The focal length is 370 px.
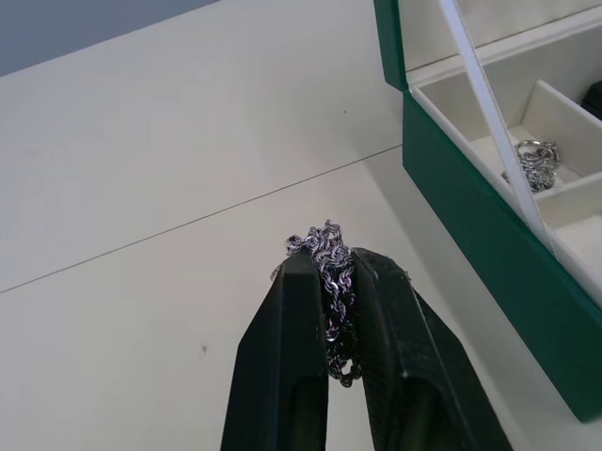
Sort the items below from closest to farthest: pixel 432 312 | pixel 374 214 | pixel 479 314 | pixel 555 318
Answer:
pixel 432 312 < pixel 555 318 < pixel 479 314 < pixel 374 214

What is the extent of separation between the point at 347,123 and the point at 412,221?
0.346ft

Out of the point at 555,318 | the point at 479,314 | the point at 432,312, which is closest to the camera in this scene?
the point at 432,312

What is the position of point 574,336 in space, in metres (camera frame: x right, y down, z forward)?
(0.097, 0.040, 0.128)

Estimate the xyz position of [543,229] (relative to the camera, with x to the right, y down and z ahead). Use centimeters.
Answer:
(8.8, 0.2, 13.3)

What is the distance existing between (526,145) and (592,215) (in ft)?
0.195

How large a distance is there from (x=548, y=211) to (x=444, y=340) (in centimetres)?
14.9

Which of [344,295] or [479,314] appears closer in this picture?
[344,295]

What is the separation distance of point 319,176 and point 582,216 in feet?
0.502

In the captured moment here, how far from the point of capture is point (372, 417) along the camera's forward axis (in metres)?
0.072

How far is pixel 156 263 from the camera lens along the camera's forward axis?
24.1cm

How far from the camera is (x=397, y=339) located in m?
0.063

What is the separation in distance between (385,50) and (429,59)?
30 mm

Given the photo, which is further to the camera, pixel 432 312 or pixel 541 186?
pixel 541 186

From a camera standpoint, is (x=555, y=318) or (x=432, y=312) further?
(x=555, y=318)

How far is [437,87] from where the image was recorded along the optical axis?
0.205 metres

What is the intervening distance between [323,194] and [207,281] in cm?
9.3

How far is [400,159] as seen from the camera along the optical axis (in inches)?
9.88

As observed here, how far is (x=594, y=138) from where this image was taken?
0.190 m

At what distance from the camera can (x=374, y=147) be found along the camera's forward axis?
0.264 metres

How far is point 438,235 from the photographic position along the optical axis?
0.208 meters

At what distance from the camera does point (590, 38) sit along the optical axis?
0.207 m

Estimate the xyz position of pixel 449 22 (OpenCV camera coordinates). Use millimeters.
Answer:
(58, -79, 142)
